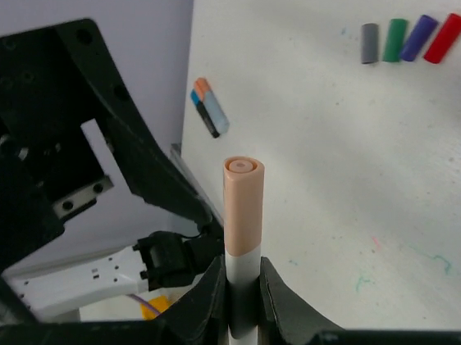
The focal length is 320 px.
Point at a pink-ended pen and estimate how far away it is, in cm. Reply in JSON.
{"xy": [243, 171], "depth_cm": 9.1}
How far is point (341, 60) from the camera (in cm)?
29.8
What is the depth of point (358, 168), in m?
0.301
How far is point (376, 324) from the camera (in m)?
0.313
